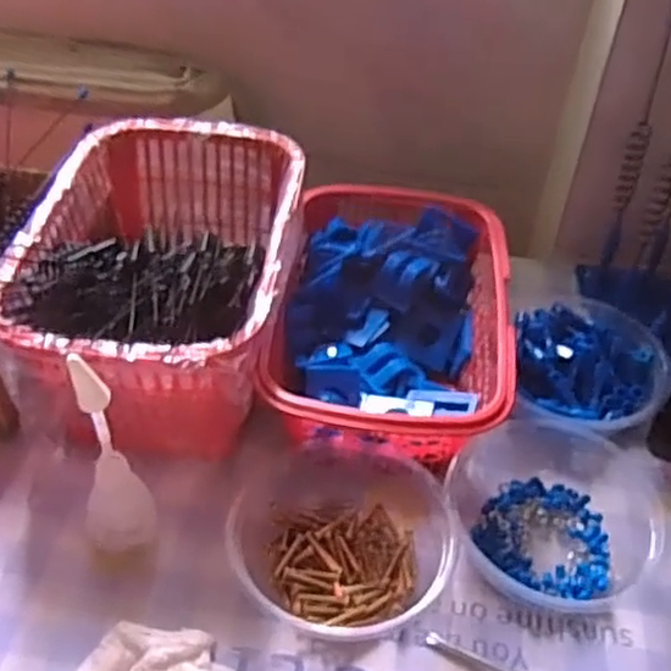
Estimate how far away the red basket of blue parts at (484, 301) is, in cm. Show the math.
Edges: (424, 190), (424, 465)
Physical size ≈ 17.8 cm
Size in the image = 465 - 190 = 275 px
Focal length ≈ 800 px
Depth = focal length × physical size / size in the image = 800 × 17.8 / 275 = 51.8 cm
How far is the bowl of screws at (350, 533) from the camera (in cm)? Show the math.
Edges: (224, 538), (458, 538)
Physical size ≈ 12.7 cm
Size in the image = 458 - 224 = 234 px
Depth = focal length × physical size / size in the image = 800 × 12.7 / 234 = 43.4 cm
